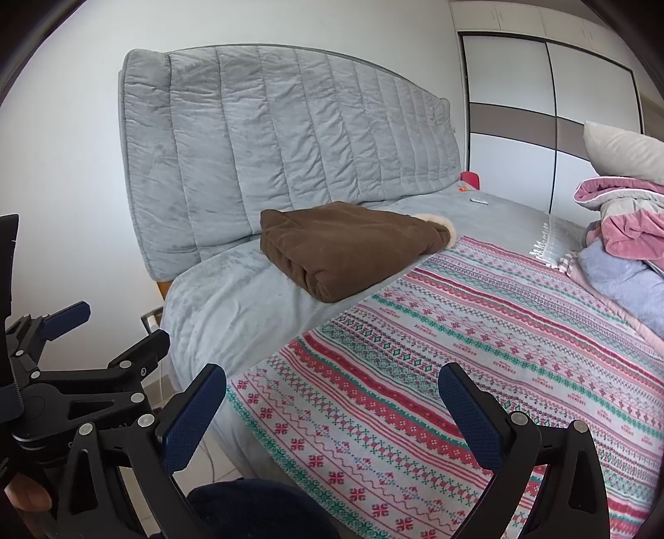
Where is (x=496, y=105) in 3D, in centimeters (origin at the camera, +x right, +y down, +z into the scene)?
(138.4, -157.1, 140.0)

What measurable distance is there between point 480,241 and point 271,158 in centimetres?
65.7

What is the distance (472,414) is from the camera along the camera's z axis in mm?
75

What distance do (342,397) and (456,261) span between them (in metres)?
0.465

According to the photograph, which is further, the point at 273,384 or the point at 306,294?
the point at 306,294

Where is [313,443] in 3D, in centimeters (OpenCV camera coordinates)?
(-2.1, 16.2, 23.8)

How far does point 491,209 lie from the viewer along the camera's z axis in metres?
1.014

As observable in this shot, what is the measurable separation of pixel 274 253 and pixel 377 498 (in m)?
0.487

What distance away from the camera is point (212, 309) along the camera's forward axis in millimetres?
442

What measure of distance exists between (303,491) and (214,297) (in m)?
0.389

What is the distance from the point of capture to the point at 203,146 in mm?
459

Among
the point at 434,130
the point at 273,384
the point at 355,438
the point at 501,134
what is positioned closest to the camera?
the point at 355,438

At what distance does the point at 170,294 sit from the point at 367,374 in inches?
17.22

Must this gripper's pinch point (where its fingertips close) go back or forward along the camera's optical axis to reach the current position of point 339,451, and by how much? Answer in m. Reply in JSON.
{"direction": "forward", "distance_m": 0.100}

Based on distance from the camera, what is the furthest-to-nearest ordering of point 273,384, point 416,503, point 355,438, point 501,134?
point 501,134 > point 273,384 > point 355,438 > point 416,503

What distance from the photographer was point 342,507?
0.175 metres

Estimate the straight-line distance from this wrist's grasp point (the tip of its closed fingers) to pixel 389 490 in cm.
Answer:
17.3

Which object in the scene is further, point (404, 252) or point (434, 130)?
point (434, 130)

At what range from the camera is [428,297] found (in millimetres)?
469

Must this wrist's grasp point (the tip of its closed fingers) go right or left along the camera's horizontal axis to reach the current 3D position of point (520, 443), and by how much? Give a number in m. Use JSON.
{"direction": "right", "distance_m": 0.055}

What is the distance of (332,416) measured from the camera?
268mm

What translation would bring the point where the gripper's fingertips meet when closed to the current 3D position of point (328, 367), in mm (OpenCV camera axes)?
(-7, 65, 200)

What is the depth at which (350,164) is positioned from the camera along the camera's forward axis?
77.0cm

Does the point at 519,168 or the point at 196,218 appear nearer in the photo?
the point at 196,218

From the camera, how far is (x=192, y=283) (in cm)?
48.3

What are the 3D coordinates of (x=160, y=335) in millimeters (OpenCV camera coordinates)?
(-106, 27, 129)

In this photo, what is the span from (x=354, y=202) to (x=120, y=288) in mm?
784
